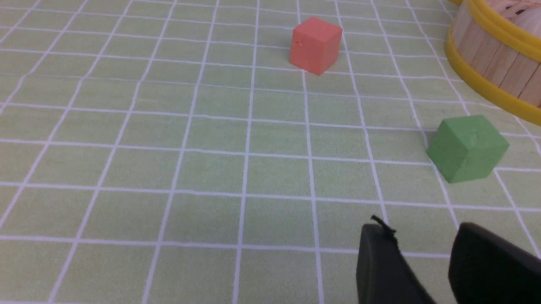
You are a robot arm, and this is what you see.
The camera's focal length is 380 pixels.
Between the surface at (282, 132) and the surface at (103, 240), the more distant from the lens is the surface at (282, 132).
The camera sees the green checked cloth at (211, 169) at a depth of 27.3 cm.
Between the green checked cloth at (211, 169) and the surface at (77, 266), the distance is 10.2 cm.
In this image, the depth of the surface at (515, 270) is roughly 9.1 cm.
Measured from the camera, the surface at (447, 85) is 37.3 cm away.
